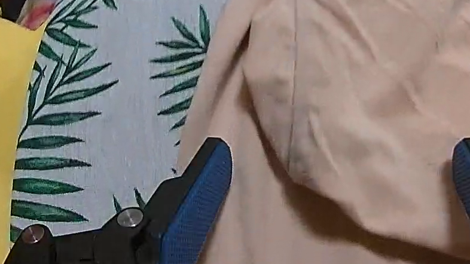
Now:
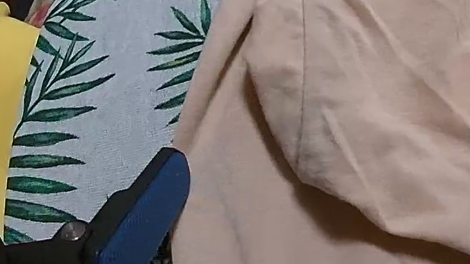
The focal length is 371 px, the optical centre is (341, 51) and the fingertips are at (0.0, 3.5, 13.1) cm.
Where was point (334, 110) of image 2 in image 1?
[318, 115]
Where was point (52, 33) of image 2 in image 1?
[55, 39]
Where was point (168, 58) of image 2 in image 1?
[169, 67]
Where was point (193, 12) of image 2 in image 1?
[192, 22]
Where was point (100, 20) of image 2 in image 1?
[102, 28]
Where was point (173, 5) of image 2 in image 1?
[173, 16]
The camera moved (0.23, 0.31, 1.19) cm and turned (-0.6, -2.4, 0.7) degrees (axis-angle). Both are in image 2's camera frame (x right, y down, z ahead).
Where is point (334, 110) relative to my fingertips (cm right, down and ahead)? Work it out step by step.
Match in image 1: (318, 115)
Lens distortion: small
With the camera's turn undone = (318, 115) rotated by (0.6, 2.4, -0.7) degrees = (334, 111)
Disparity in y = 111 − 110 = 1 px, too small to triangulate
Estimated depth ≈ 10.2 cm
Right of the camera = (x − centre x) × depth / focal length = (334 − 341) × 10.2 / 371 = -0.2 cm
Down from the camera = (y − centre y) × depth / focal length = (110 − 51) × 10.2 / 371 = 1.6 cm
Offset = (right, down, depth) − fingertips = (-0.2, 1.6, 10.2) − (0.0, 3.5, 13.1) = (-0.2, -1.9, -2.9) cm
Would closing now pinch that exact spot? no
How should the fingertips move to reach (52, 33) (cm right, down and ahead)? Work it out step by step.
Match in image 1: (55, 39)
Lens distortion: large, but it mostly cancels out here
With the camera's turn undone = (55, 39) rotated by (0.6, 2.4, -0.7) degrees = (79, 39)
Disparity in x = 79 − 52 = 27 px
Pixels from centre = 79 − 341 = -262 px
Depth = (focal length × move right − pixels from centre × move ahead) / disparity = (371 × 0.23 − (-262) × 1.19) / 27 = (85.33 − (-311.78)) / 27 = 397.11 / 27 = 14.7 cm
Right of the camera ≈ -14.8 cm
Down from the camera ≈ -1.0 cm
Offset = (right, down, depth) − fingertips = (-14.8, -1.0, 14.7) − (0.0, 3.5, 13.1) = (-14.8, -4.5, 1.6) cm
Would closing now pinch that exact spot? no
